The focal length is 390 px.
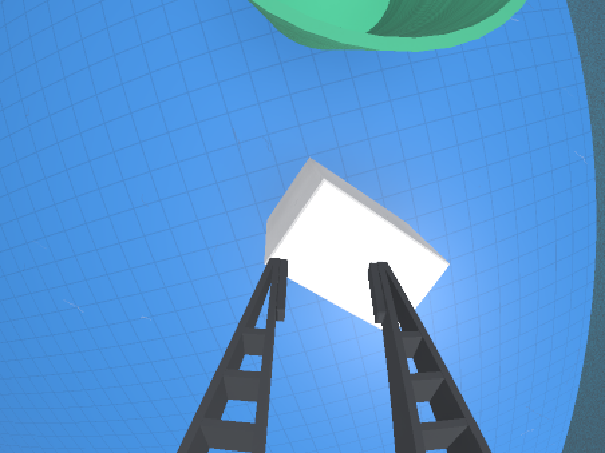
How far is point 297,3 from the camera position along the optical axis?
0.477 feet

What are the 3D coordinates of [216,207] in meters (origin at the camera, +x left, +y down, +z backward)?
(0.040, -0.008, -0.175)

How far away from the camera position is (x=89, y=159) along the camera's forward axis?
163 millimetres

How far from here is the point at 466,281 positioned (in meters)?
0.20

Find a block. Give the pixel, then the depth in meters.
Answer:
(346,242), 0.128 meters

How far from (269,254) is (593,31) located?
1477 mm

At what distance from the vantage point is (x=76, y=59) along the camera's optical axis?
0.484 feet

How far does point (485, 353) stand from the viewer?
215 mm

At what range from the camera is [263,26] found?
5.94 inches

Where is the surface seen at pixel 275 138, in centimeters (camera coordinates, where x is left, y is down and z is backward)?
(1.2, -3.9, -16.7)

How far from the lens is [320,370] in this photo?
207 millimetres

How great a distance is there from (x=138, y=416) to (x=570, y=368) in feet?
1.01

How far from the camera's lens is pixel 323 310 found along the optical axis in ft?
0.64
